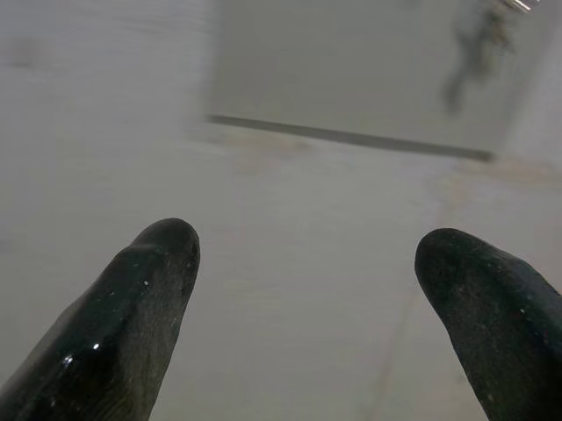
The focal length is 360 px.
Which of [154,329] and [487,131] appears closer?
[154,329]

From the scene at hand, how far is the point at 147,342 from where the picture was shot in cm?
6.8

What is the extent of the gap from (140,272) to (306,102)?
0.874ft

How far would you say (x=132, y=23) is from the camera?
271 mm

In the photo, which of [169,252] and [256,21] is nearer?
[169,252]

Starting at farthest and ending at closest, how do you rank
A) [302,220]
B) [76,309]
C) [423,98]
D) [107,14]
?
[302,220]
[423,98]
[107,14]
[76,309]

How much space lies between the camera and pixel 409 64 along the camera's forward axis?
0.30 metres

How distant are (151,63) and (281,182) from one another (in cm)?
15.2

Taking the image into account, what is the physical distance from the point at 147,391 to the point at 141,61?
27.8 cm

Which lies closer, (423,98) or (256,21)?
(256,21)

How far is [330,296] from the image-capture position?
16.80 inches

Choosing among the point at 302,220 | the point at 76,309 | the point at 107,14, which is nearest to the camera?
the point at 76,309

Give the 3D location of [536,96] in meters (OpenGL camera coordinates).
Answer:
(0.226, 0.102, -0.320)

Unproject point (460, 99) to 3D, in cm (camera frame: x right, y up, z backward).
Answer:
(15.7, 9.8, -31.7)

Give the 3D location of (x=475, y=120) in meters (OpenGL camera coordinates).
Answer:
(0.176, 0.082, -0.328)

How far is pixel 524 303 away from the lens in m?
0.06

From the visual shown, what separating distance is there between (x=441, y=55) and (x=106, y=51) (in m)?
0.27

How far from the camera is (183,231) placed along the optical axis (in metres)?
0.09

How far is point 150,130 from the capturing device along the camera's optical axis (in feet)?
1.03

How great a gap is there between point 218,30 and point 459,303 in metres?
0.27

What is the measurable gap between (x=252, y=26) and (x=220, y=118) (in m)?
0.08

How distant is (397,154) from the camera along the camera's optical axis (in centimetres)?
34.2

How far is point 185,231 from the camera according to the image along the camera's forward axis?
94 millimetres
